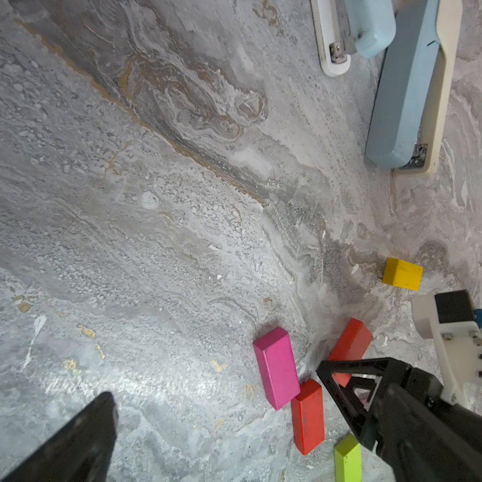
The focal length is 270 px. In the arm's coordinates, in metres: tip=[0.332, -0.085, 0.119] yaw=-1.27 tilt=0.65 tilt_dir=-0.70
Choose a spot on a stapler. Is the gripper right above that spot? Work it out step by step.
Stapler: pixel (410, 91)
Where the gripper would land: (166, 309)
Error right in the picture ≈ 0.203 m
Error up in the picture ≈ 0.156 m
Picture right, in the arm's axes = (cos(yaw), sin(yaw)) = (cos(-1.27), sin(-1.27)) = (0.296, -0.955)
Picture up, in the arm's axes = (-sin(yaw), cos(yaw)) = (0.955, 0.296)
Move = error right × picture right + error up × picture up = 0.203 × (0.296, -0.955) + 0.156 × (0.955, 0.296) = (0.209, -0.148) m
Goal = tip + move = (0.332, -0.085) + (0.209, -0.148) = (0.541, -0.233) m
Distance to move = √(0.209² + (-0.148)²) = 0.256 m
Lined up (within 0.02 m)? 0.256 ≥ 0.02, so no
